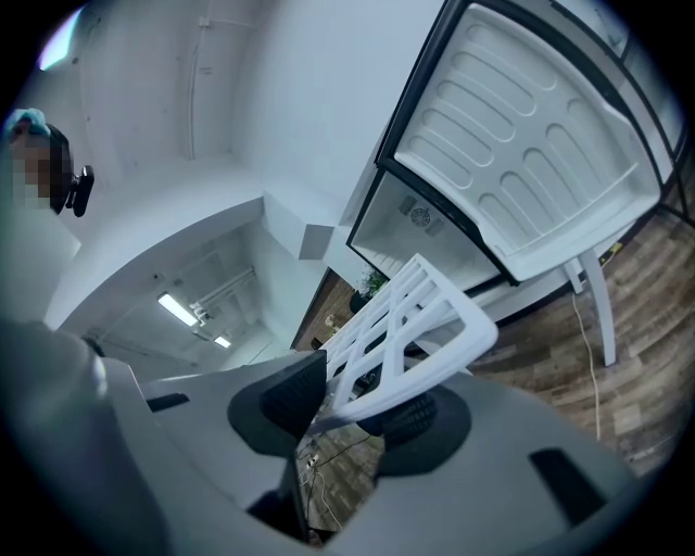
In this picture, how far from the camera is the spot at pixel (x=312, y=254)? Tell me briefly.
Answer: 1.33m.
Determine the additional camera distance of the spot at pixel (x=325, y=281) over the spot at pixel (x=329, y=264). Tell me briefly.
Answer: Something like 0.53m.
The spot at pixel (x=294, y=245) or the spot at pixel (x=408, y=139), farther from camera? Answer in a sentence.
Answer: The spot at pixel (x=294, y=245) is the more distant one.
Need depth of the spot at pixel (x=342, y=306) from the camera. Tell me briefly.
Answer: Maybe 1.96m.
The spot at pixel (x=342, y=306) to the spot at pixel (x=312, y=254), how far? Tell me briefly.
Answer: About 0.87m, straight-line.
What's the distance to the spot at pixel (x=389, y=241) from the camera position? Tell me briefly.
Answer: Roughly 0.74m.
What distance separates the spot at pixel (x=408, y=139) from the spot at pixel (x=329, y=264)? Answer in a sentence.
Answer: It comes to 1.18m.
